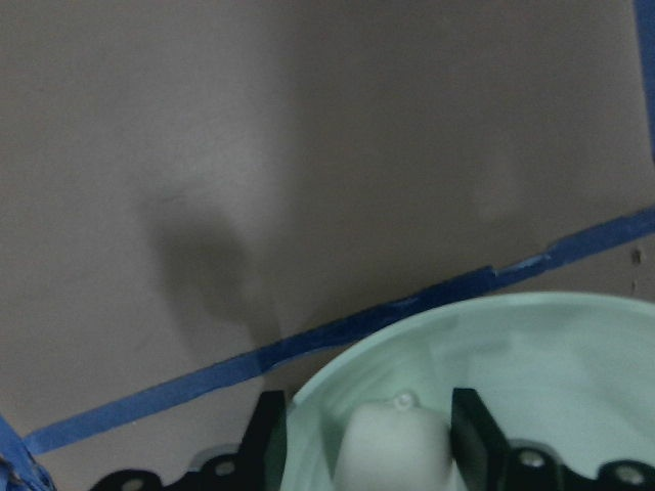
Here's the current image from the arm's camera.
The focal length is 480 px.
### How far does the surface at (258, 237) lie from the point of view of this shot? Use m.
0.151 m

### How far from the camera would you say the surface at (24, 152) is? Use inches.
5.3 in

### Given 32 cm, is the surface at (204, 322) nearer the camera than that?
yep

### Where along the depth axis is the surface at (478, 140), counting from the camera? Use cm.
14.4 cm

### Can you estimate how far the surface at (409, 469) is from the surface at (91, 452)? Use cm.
12.4 cm

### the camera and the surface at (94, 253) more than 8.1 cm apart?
yep

